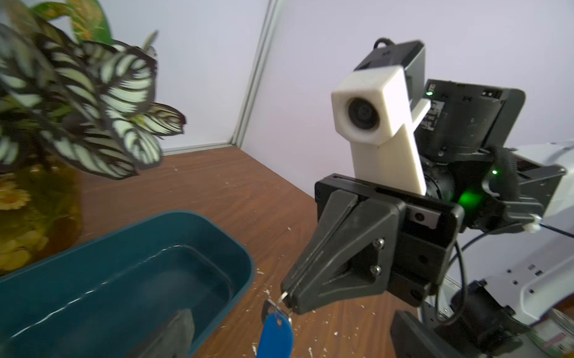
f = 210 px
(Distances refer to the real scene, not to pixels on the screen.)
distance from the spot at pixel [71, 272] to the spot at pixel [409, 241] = 12.9 inches.
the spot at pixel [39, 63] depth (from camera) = 5.3 inches.
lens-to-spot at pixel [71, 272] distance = 8.5 inches.
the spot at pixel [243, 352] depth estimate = 9.9 inches.
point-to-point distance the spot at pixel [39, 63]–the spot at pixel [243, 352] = 12.3 inches.
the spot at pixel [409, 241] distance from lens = 5.4 inches.
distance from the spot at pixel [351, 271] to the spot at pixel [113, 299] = 11.1 inches.
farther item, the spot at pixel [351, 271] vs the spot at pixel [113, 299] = The spot at pixel [113, 299].
